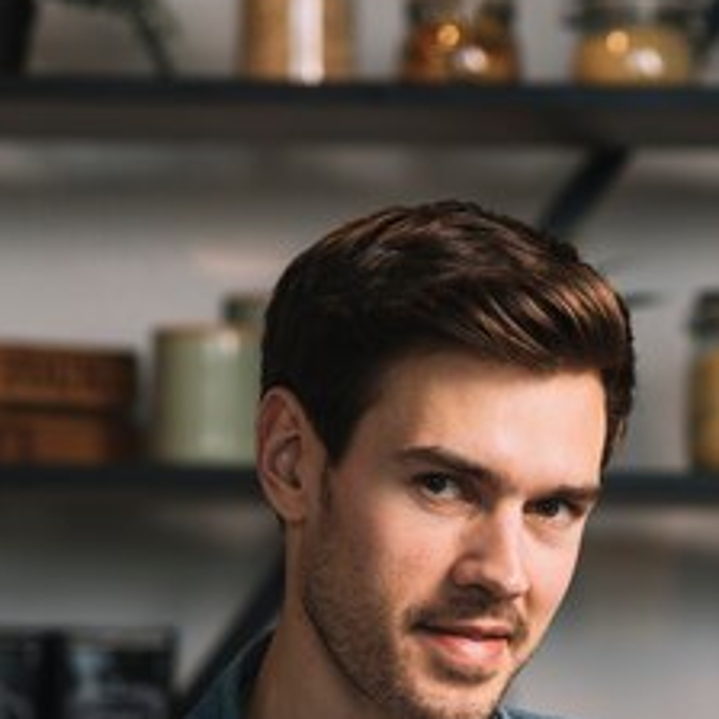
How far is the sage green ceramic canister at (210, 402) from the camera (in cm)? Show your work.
Opposite edges: (203, 323), (204, 467)
True size ≈ 15.0 cm
Apparent size = √((204 - 203)² + (467 - 323)²) = 144 px
Focal length ≈ 2990 px
Distance = focal length × true size / apparent size = 2990 × 15.0 / 144 = 311.5 cm
